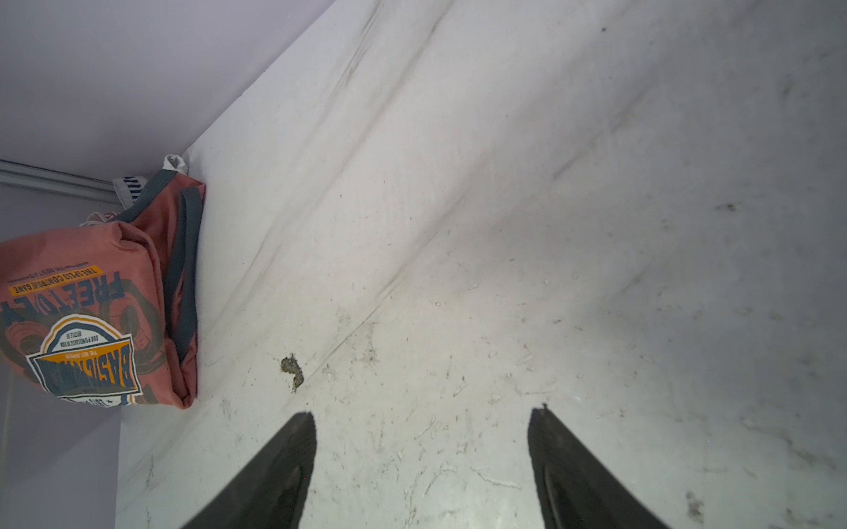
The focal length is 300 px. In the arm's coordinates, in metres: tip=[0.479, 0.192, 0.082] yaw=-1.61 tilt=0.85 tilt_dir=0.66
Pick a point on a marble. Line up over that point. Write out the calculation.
Marble: pixel (525, 203)
Going straight down, the gripper lands at: (494, 389)
Error right in the image ≈ 0.020 m
Error up in the image ≈ 0.083 m
Image right, in the arm's axes = (cos(yaw), sin(yaw)) = (cos(-1.61), sin(-1.61)) = (-0.039, -0.999)
Image up, in the arm's axes = (-sin(yaw), cos(yaw)) = (0.999, -0.039)
Move = error right · image right + error up · image up = 0.020 · (-0.039, -0.999) + 0.083 · (0.999, -0.039) = (0.082, -0.023) m
Target = tip + move = (0.479, 0.192) + (0.082, -0.023) = (0.561, 0.169) m
Length of the move = √(0.082² + (-0.023)²) = 0.085 m
Lined up before moving (within 0.02 m)? 0.085 ≥ 0.02, so no
